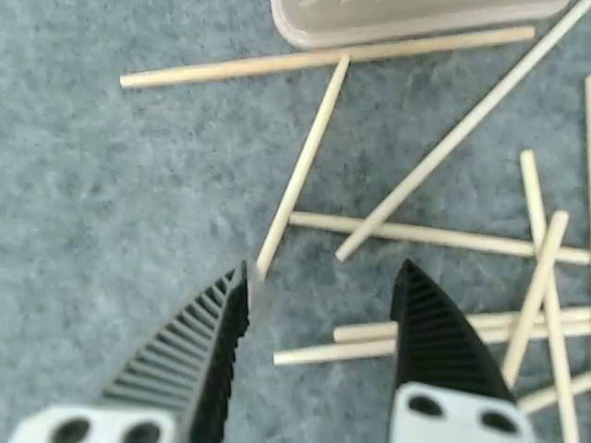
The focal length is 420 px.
[request] Estimate, in the real 3D scene, the distance from the surface at (166, 79) to the surface at (41, 95).
[reply] 5.7cm
[request] I want to know how far the surface at (540, 58) is from the camera.
[reply] 19.2cm
[request] camera to the surface at (520, 39) distance pls
[reply] 19.3cm
[request] The surface at (155, 368) or the surface at (41, 95): which one is nearer the camera?
[reply] the surface at (155, 368)
